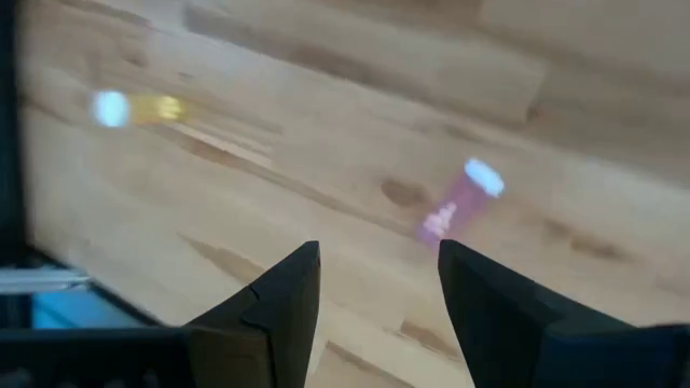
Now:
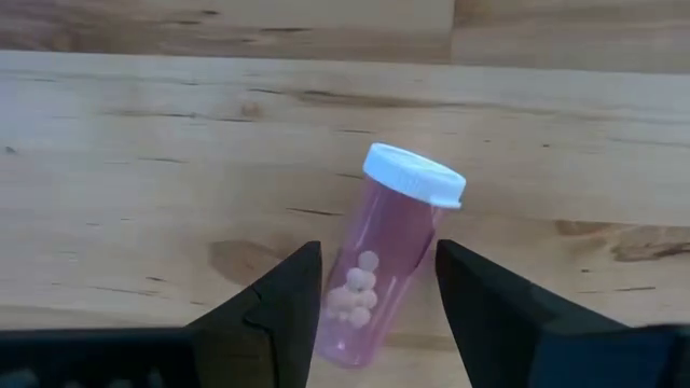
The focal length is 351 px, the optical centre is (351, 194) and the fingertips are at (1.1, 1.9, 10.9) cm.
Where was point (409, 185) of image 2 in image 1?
[480, 182]
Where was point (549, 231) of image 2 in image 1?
[539, 222]
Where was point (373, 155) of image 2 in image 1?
[469, 163]
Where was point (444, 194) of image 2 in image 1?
[492, 190]
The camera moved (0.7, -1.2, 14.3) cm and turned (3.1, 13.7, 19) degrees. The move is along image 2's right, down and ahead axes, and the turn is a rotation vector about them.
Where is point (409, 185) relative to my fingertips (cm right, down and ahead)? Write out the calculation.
Match in image 1: (480, 182)
Lens distortion: small
Without the rotation = (480, 182) rotated by (-3.1, -13.7, -19) degrees = (385, 175)
Shift in x = 385 - 409 = -24 px
Pixels from centre = 385 - 351 = 34 px
Depth = (focal length × move right - pixels from centre × move ahead) / shift = (351 × 0.7 - 34 × 14.3) / (-24) = (245.7 - 486.2) / (-24) = -240.5 / (-24) = 10.0 cm
Right of the camera = (x - centre x) × depth / focal length = (409 - 351) × 10.0 / 351 = 1.7 cm
Down from the camera = (y - centre y) × depth / focal length = (185 - 194) × 10.0 / 351 = -0.3 cm
Offset = (right, down, depth) - fingertips = (1.7, -0.3, 10.0) - (1.1, 1.9, 10.9) = (0.6, -2.2, -0.9) cm
Is that point where the fingertips would close? no
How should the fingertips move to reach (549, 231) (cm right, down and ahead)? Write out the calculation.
Match in image 1: (539, 222)
Lens distortion: small
Without the rotation = (539, 222) rotated by (-3.1, -13.7, -19) degrees = (445, 193)
Shift in x = 445 - 549 = -104 px
Pixels from centre = 445 - 351 = 94 px
Depth = (focal length × move right - pixels from centre × move ahead) / shift = (351 × 0.7 - 94 × 14.3) / (-104) = (245.7 - 1344.2) / (-104) = -1098.5 / (-104) = 10.6 cm
Right of the camera = (x - centre x) × depth / focal length = (549 - 351) × 10.6 / 351 = 6.0 cm
Down from the camera = (y - centre y) × depth / focal length = (231 - 194) × 10.6 / 351 = 1.1 cm
Offset = (right, down, depth) - fingertips = (6.0, 1.1, 10.6) - (1.1, 1.9, 10.9) = (4.9, -0.8, -0.3) cm
Is that point where the fingertips would close? maybe
